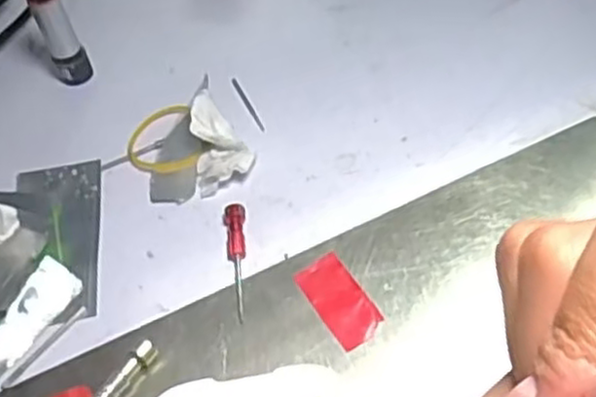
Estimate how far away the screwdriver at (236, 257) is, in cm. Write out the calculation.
Edge pixels: (239, 203), (239, 321)
True size parallel to the image plane: about 5.3 cm
Size in the image = 321 - 203 = 118 px
Focal length: about 730 px
Depth = focal length * true size / size in the image = 730 * 5.3 / 118 = 32.8 cm
